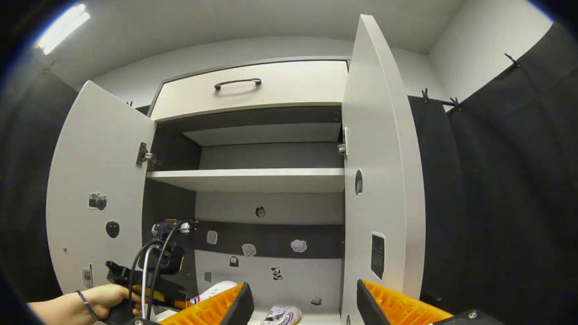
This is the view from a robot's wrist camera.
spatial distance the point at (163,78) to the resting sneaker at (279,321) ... 209.7 centimeters
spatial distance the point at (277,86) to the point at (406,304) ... 47.8 centimeters
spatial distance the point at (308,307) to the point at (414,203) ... 60.6 centimeters
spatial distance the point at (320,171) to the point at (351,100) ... 16.6 centimeters
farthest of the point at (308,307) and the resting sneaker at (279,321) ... the point at (308,307)
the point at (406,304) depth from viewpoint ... 8.2 centimeters
